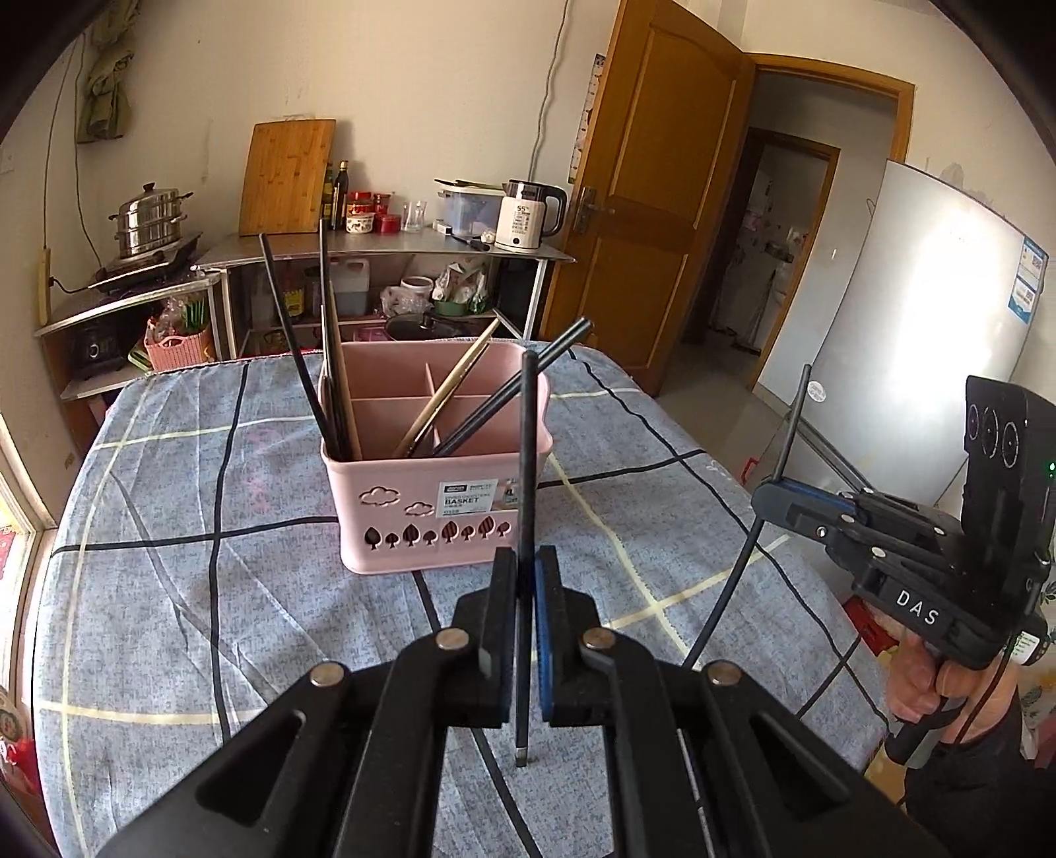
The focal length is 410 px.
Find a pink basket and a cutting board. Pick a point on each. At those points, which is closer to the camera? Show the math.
Pink basket: at (404, 513), depth ≈ 25.5 cm
Cutting board: at (288, 153), depth ≈ 91.6 cm
Depths: 25.5 < 91.6
Answer: pink basket
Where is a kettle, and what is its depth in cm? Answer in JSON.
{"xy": [522, 212], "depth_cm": 108.8}
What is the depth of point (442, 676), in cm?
7.0
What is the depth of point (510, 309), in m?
1.55
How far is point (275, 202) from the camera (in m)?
1.00
